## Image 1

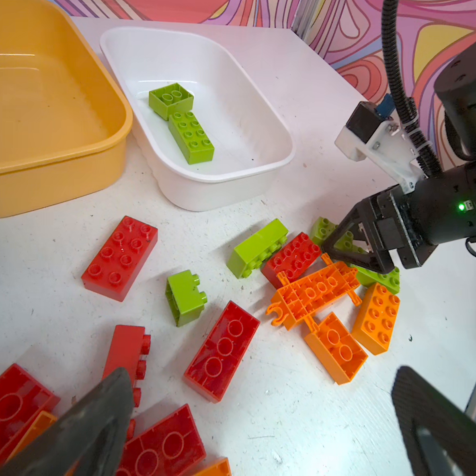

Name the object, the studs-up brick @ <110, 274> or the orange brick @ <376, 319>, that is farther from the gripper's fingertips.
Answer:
the orange brick
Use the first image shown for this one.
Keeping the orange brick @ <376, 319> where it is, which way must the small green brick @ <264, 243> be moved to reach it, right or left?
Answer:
right
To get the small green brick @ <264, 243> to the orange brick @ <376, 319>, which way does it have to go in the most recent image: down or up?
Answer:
down
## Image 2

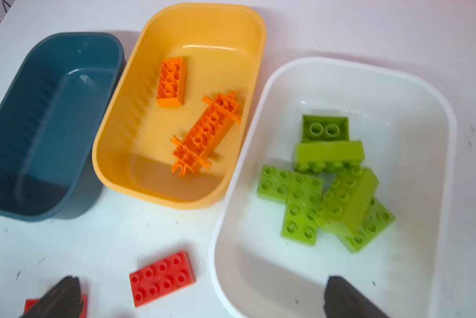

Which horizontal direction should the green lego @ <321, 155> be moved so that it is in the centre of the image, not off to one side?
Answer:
left
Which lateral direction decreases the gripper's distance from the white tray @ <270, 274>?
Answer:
right
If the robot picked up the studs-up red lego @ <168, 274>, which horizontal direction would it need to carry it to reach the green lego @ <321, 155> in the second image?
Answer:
right
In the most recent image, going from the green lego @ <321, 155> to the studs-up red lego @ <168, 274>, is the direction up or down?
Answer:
down
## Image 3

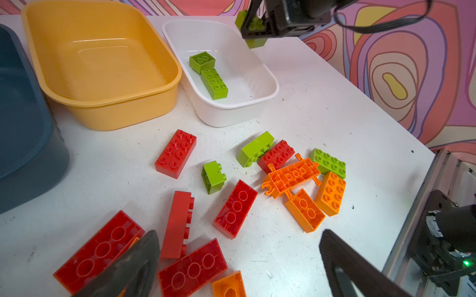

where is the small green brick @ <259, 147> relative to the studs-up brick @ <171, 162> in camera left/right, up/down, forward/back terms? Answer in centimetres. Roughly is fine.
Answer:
12cm right; 2cm up; 4cm forward
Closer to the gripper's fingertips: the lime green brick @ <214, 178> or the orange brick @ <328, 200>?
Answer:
the lime green brick
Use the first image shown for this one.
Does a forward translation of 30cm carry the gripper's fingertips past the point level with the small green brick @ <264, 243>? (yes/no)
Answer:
yes
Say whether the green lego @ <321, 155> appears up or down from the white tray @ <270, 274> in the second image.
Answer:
up
